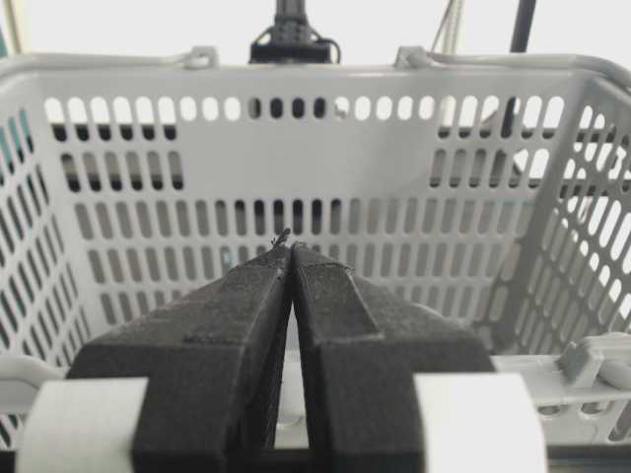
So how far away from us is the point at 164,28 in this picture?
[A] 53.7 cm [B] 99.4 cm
[B] 99.4 cm
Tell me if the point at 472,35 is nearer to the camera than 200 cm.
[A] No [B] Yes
[B] Yes
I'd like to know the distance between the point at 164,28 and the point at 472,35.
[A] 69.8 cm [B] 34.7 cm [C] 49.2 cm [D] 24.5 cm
[C] 49.2 cm
